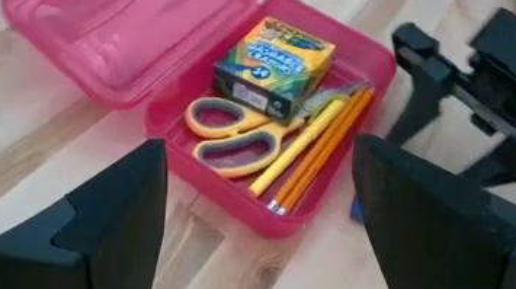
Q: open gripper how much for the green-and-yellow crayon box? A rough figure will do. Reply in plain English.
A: The breadth of the green-and-yellow crayon box is about 0.08 m.
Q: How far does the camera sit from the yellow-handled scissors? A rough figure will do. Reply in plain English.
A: Looking through the camera, the yellow-handled scissors is about 0.38 m away.
